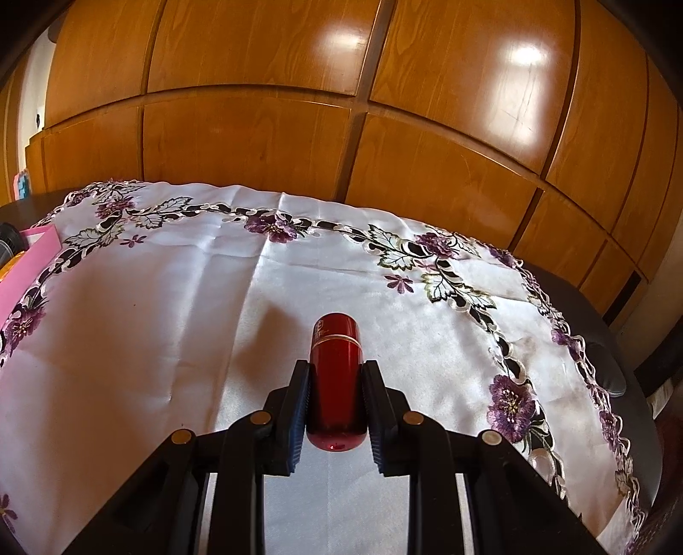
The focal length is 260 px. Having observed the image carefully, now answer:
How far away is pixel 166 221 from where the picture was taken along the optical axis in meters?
0.23

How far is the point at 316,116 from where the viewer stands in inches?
12.97

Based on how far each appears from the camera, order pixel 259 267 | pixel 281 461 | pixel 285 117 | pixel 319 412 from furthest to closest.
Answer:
1. pixel 285 117
2. pixel 259 267
3. pixel 319 412
4. pixel 281 461

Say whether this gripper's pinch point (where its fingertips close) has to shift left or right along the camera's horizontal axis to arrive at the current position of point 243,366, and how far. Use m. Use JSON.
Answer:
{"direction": "left", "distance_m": 0.053}

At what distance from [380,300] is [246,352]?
120 mm

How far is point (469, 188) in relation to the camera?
40.0 cm

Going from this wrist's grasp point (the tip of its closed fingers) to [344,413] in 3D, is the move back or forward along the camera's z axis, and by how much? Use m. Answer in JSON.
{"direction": "back", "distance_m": 0.035}

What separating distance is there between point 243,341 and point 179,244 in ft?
0.43

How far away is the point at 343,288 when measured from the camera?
0.22 m

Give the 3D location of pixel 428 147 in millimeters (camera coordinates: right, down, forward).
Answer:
(152, -247, 358)

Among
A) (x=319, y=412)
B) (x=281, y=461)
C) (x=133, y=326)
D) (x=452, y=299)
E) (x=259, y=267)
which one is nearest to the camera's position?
(x=281, y=461)

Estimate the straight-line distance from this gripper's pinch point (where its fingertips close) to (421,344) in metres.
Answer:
0.09

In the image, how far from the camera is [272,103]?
31.0 centimetres

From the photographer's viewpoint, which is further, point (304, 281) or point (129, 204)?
point (129, 204)

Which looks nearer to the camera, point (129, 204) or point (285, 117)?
point (129, 204)

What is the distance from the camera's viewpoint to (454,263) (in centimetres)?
30.3

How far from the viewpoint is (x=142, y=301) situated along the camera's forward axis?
15.0cm

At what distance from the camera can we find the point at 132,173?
13.75 inches

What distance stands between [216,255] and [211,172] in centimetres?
26.5

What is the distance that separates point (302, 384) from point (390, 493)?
7.5 centimetres

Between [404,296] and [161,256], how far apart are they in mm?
220

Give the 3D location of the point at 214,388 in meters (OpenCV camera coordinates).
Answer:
(-0.065, 0.048, 0.124)

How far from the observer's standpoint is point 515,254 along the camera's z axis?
1.587 ft

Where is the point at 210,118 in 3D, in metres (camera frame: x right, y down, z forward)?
(-0.201, -0.290, 0.312)

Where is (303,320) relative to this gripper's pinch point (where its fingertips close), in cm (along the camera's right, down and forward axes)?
(-2.3, -2.1, 5.2)

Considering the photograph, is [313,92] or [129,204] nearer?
[129,204]

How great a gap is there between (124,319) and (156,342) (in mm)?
35
